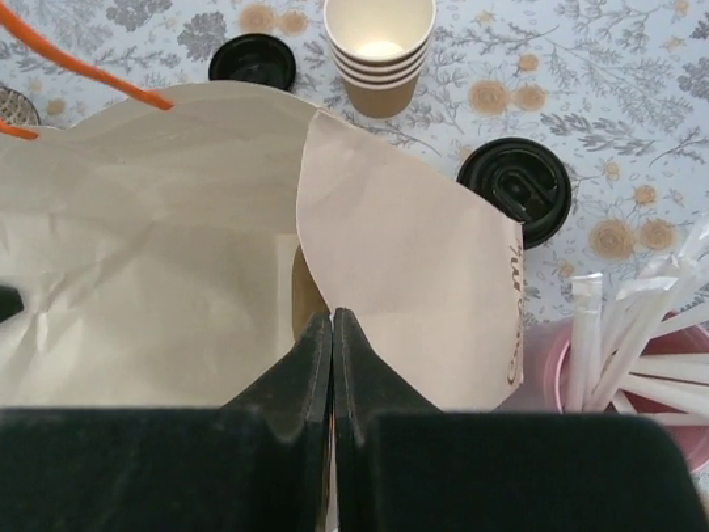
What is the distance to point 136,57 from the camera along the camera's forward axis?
55.0cm

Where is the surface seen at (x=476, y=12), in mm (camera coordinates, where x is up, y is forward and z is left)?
(266, 535, -128)

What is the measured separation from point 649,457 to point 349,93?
47.7 cm

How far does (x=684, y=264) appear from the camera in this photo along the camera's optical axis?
0.882 ft

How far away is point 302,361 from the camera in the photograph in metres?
0.10

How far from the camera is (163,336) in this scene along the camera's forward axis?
26.0cm

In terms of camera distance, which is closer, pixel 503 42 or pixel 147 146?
pixel 147 146

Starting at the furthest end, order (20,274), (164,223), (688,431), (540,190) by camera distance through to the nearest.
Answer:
(540,190)
(688,431)
(164,223)
(20,274)

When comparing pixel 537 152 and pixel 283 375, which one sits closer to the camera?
pixel 283 375

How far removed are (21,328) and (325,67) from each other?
1.305 ft

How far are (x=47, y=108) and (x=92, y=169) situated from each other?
391 millimetres

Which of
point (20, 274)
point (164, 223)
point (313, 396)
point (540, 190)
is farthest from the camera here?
point (540, 190)

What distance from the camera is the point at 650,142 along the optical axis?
49.8 centimetres

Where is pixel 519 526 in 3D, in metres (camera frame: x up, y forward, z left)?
(-0.015, 0.030, -0.010)

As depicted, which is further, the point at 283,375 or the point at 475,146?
the point at 475,146

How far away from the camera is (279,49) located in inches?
20.44

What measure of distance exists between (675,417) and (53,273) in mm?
369

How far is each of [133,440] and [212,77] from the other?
534mm

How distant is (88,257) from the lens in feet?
0.84

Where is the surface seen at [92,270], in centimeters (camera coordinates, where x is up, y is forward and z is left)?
(-0.2, 25.7, 13.3)

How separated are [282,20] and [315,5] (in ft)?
0.13

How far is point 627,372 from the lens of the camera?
1.134ft

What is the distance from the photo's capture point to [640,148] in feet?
1.63
